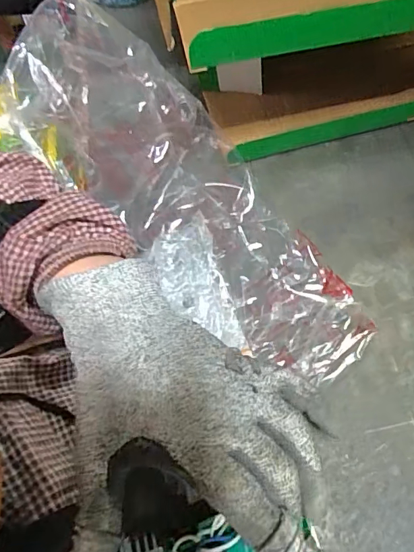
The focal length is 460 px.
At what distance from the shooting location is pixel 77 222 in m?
0.287

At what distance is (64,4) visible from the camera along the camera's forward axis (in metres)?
0.361

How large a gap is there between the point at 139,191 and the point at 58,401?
27.8cm

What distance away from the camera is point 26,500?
1.336 ft

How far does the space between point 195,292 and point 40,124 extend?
0.210 m

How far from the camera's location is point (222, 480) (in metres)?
0.202

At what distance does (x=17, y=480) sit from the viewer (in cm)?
41.3

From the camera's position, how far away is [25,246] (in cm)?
27.3

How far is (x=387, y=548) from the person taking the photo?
0.857ft

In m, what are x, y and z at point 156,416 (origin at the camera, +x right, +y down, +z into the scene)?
(-0.020, 0.065, 0.226)

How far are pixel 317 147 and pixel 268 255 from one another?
0.114 meters

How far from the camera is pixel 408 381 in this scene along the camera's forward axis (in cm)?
29.1

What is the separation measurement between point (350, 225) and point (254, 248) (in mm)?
81

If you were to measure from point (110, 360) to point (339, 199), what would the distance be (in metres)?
0.209

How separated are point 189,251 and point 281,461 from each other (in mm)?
152

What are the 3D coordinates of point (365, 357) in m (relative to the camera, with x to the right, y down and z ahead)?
(0.110, 0.053, 0.300)

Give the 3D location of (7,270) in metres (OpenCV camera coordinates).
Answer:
(-0.107, -0.005, 0.273)

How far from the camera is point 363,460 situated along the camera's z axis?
0.279m
